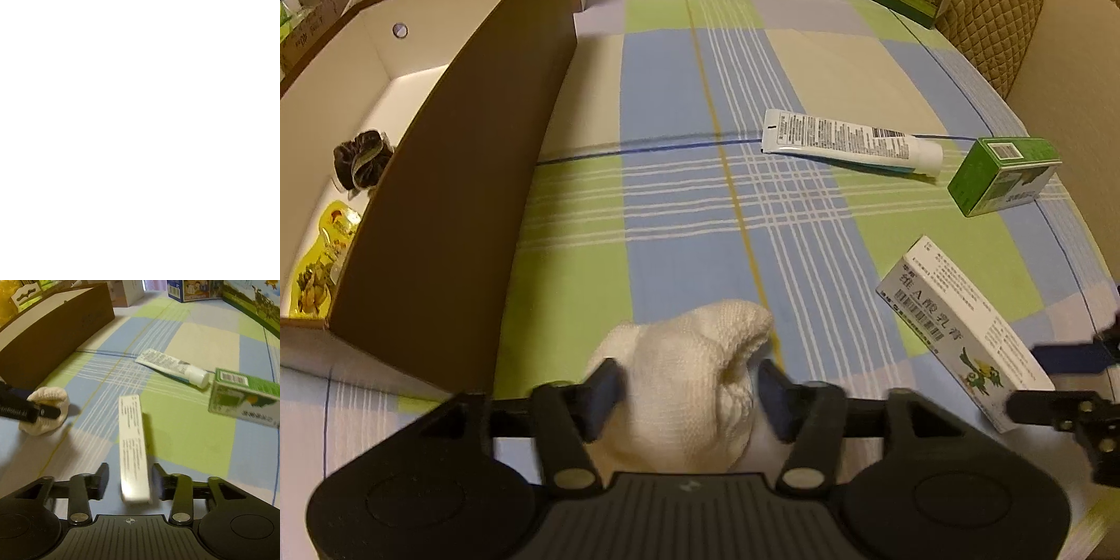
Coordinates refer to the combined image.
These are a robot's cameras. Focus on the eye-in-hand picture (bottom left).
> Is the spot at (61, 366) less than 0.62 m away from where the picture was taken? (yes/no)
Yes
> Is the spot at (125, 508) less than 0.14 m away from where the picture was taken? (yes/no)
No
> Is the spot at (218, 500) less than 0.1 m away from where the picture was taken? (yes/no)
Yes
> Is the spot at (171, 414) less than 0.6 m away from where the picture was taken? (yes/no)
Yes
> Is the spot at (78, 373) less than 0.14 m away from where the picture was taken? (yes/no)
No
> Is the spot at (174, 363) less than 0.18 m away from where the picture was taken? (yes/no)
No
